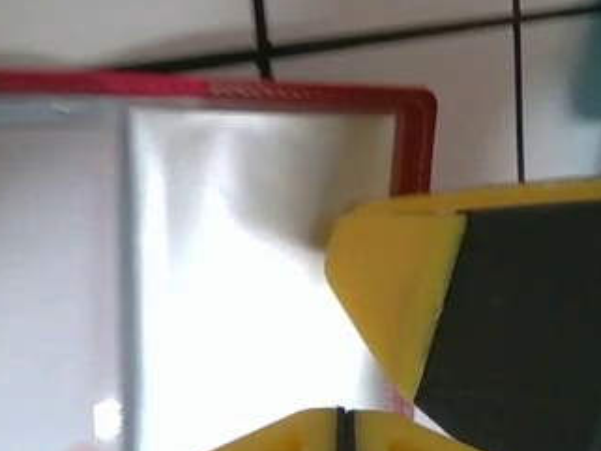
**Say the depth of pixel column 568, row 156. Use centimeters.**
26.1 cm

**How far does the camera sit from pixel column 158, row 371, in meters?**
0.168 m

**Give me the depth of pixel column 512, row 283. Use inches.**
4.9 in

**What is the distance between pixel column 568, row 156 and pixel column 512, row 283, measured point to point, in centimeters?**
15.4 cm

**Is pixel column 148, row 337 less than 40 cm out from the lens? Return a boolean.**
True

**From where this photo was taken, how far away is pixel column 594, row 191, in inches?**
5.5 in

